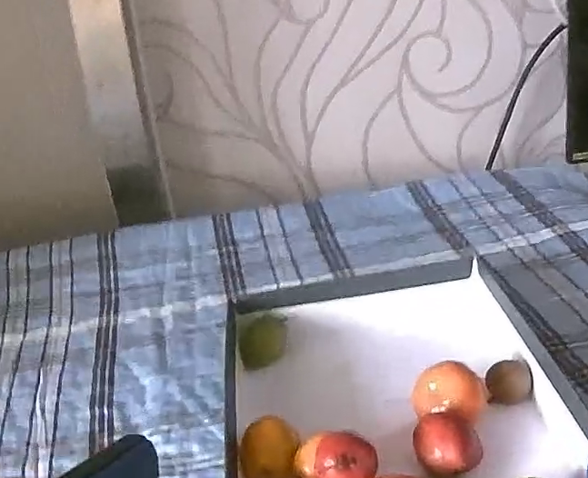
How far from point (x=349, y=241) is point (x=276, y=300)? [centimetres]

About 14.9 centimetres.

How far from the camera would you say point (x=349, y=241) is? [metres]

About 0.586 metres.

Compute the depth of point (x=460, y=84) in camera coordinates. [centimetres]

About 75.6 centimetres.

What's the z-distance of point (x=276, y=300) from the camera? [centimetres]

About 45.5 centimetres.

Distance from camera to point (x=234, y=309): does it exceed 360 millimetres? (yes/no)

Yes.

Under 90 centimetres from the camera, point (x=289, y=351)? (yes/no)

Yes.

